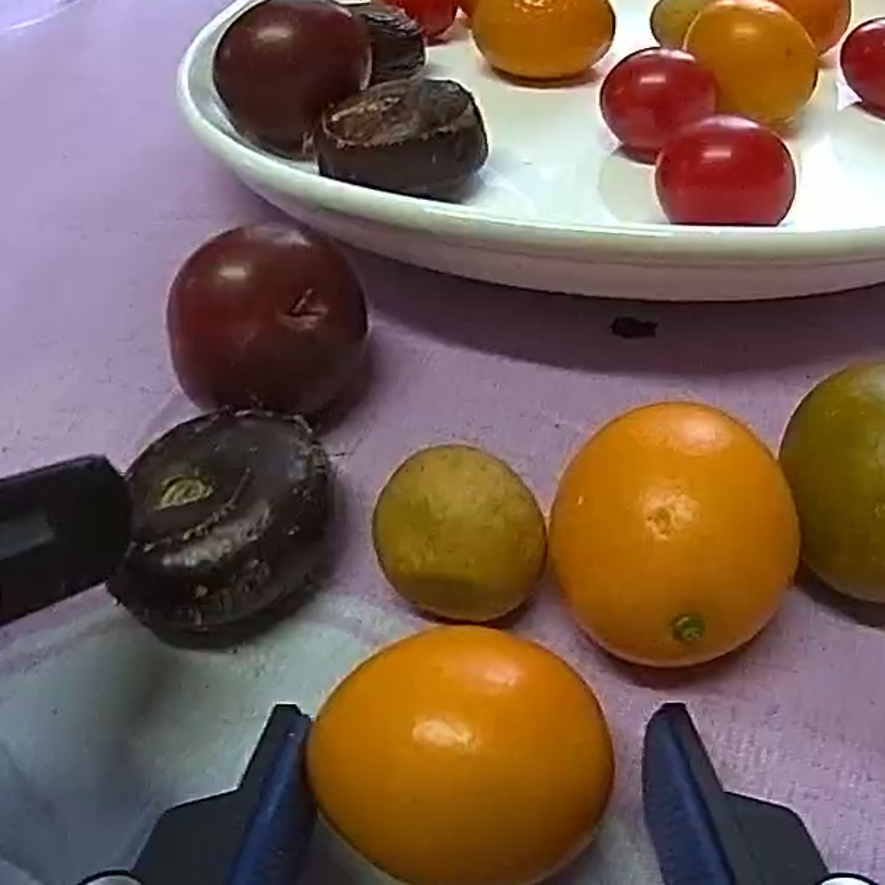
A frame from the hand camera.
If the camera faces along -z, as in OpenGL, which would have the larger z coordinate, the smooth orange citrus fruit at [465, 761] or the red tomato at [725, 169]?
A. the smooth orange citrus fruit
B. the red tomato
A

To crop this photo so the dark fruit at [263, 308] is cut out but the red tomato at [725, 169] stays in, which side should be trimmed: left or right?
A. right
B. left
B

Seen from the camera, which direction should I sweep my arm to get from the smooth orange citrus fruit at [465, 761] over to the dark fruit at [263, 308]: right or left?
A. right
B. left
B

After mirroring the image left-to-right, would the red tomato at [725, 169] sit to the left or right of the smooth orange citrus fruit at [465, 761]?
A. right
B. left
B

